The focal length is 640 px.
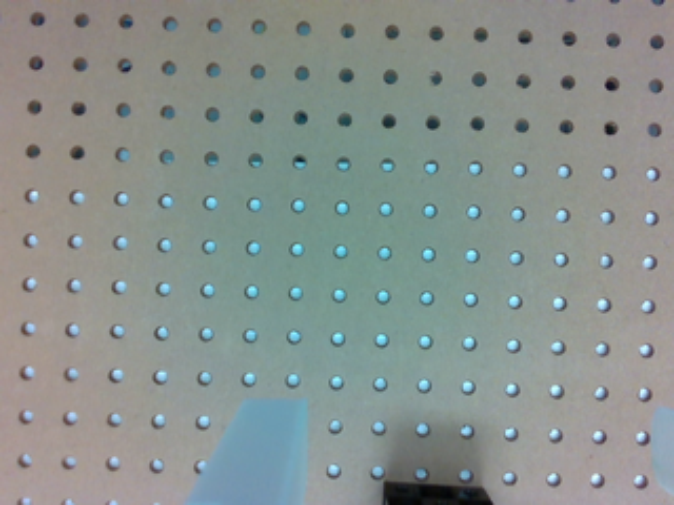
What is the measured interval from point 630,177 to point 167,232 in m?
0.268

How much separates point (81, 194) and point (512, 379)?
27.0cm

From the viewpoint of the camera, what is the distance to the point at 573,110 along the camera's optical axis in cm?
37.4

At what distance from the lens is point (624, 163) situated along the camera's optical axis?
37.4 cm

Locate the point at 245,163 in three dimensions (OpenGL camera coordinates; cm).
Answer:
(-5.4, 5.1, -37.2)

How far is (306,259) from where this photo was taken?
37.2 centimetres

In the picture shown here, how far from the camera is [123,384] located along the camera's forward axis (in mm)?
372

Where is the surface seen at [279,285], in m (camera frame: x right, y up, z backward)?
(-0.034, -0.020, -0.372)

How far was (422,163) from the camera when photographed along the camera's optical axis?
0.373m

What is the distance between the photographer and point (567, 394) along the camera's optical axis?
1.228 feet

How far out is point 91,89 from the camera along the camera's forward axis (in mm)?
372

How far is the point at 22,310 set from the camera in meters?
0.372

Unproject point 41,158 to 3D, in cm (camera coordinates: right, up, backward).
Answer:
(-17.0, 5.3, -37.2)

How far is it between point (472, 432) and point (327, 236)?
141 millimetres

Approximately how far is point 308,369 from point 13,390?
0.554ft

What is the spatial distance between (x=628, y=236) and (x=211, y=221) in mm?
240

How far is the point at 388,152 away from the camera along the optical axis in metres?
0.373

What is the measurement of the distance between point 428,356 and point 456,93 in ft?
0.501
